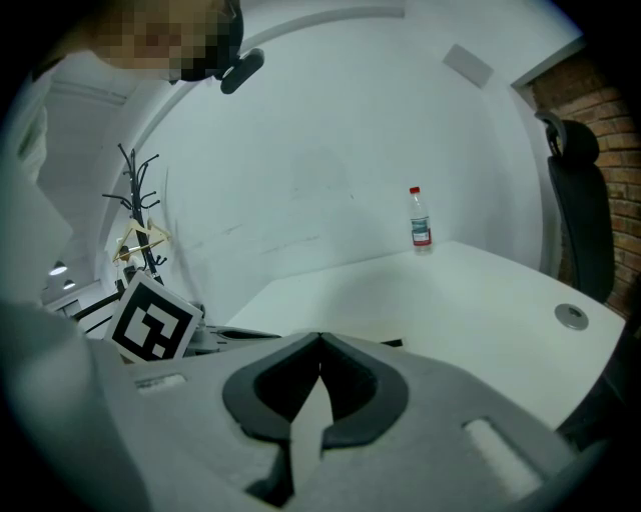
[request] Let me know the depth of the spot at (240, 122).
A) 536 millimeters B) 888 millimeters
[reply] A) 536 millimeters
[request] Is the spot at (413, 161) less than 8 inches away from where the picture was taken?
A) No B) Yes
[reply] A) No
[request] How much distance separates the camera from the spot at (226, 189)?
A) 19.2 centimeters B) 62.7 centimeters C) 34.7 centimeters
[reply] B) 62.7 centimeters
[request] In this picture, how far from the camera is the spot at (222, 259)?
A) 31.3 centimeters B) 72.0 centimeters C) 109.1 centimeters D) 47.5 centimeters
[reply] B) 72.0 centimeters
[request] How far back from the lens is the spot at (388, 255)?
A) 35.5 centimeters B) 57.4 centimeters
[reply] B) 57.4 centimeters
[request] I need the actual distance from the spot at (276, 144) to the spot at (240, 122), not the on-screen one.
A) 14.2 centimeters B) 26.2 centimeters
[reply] B) 26.2 centimeters
